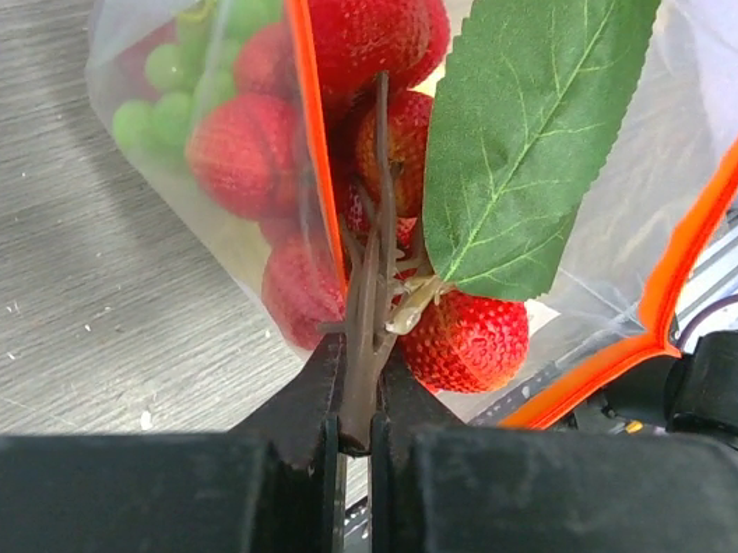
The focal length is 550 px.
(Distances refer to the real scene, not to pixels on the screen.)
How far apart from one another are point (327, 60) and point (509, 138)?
5.6 centimetres

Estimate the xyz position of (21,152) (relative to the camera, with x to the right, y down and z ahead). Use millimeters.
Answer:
(-163, -58, 254)

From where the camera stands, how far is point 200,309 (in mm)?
300

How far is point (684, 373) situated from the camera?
40.7 cm

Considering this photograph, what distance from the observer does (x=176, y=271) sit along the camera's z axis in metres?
0.29

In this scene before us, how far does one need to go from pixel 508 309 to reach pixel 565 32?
0.06 m

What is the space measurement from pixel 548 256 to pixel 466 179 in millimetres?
26

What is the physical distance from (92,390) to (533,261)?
0.24 m

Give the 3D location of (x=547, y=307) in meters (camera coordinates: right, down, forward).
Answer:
(0.143, 0.025, 0.443)

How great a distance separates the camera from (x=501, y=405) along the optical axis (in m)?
0.42

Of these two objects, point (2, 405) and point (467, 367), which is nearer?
point (467, 367)

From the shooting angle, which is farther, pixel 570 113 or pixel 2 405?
pixel 2 405

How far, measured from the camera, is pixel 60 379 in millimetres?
265

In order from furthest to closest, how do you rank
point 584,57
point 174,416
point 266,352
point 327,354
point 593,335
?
1. point 593,335
2. point 266,352
3. point 174,416
4. point 327,354
5. point 584,57

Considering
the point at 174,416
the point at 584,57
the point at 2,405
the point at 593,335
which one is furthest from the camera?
the point at 593,335

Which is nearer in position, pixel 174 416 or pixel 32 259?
pixel 32 259

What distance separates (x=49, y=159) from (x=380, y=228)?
0.21 metres

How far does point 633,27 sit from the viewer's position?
0.10 meters

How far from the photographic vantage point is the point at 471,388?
13.8cm

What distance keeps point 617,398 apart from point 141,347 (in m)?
0.37

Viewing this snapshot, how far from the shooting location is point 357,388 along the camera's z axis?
10.2 cm

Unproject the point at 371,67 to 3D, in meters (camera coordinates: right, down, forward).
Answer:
(0.001, -0.053, 0.139)

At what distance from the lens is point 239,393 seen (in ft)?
1.02
